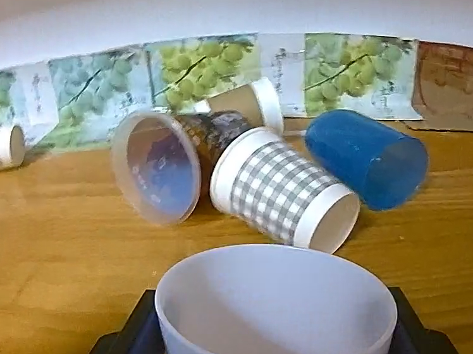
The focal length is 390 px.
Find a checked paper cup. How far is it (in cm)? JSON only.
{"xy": [262, 182], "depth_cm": 25.1}
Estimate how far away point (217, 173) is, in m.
0.269
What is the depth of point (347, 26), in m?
0.472
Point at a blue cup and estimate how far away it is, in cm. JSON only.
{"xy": [375, 159], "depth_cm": 28.4}
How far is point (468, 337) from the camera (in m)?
0.197
